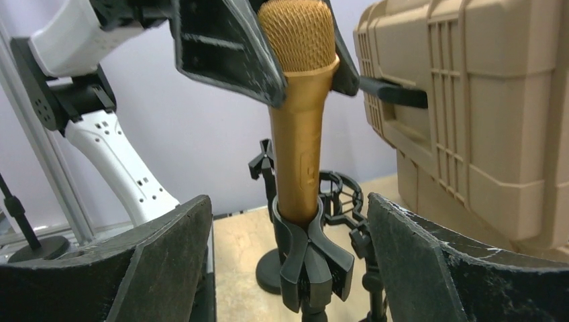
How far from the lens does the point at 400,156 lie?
634 millimetres

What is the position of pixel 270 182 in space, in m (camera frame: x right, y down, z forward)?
(-0.030, 0.025, 0.438)

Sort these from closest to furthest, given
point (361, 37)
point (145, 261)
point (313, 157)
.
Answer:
point (145, 261), point (313, 157), point (361, 37)

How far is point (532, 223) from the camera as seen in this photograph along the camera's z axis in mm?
241

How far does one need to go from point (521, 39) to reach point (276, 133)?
0.572 ft

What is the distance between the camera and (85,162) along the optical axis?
675 millimetres

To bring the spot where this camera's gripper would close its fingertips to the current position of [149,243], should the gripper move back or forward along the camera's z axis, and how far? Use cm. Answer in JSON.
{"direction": "back", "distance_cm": 6.5}

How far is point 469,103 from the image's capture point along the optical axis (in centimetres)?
25.6

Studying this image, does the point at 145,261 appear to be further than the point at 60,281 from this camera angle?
Yes

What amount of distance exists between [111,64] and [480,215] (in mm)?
731

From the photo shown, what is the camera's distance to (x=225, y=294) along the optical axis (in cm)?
49.4

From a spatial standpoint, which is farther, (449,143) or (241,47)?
(449,143)

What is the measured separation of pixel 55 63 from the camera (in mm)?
373

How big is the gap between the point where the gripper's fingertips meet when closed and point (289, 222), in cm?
8.4

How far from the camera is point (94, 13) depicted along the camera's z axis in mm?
289

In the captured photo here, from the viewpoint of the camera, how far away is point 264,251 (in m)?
0.58

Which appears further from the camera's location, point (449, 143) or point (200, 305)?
point (200, 305)

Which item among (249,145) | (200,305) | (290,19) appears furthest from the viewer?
(249,145)

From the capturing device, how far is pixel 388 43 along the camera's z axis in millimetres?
400

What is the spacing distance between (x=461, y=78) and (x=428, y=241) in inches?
8.75

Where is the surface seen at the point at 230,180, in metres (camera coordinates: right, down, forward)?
(-0.158, 0.040, 0.775)

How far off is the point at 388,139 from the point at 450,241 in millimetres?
462

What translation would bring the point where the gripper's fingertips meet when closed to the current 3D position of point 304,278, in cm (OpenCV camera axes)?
(1.2, 5.2, 5.3)

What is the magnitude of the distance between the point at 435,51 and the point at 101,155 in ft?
1.48

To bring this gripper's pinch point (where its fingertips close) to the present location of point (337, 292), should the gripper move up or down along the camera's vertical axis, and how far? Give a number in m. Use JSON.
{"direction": "down", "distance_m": 0.064}

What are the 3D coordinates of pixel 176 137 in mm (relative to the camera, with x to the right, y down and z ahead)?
(-277, -67, 712)

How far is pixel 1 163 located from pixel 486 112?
3.204 feet
